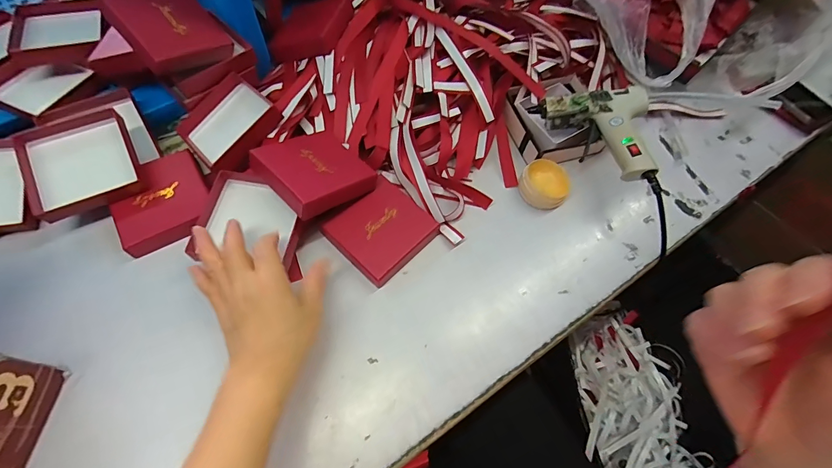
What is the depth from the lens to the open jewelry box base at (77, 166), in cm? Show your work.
Edges: (23, 180), (133, 145)
Real size across the line of sight ≈ 11.5 cm
Size in the image = sqrt((133 - 23)^2 + (180 - 145)^2) = 115 px
Focal length ≈ 390 px
Depth = focal length * real size / size in the image = 390 * 11.5 / 115 = 39.0 cm
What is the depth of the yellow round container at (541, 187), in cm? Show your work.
Edges: (518, 184), (570, 184)
Real size across the line of sight ≈ 6.0 cm
Size in the image = 570 - 518 = 52 px
Depth = focal length * real size / size in the image = 390 * 6.0 / 52 = 45.0 cm
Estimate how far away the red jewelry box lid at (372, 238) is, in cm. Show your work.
Edges: (348, 259), (412, 200)
Real size across the line of sight ≈ 9.2 cm
Size in the image = sqrt((412 - 348)^2 + (259 - 200)^2) = 87 px
Depth = focal length * real size / size in the image = 390 * 9.2 / 87 = 41.2 cm
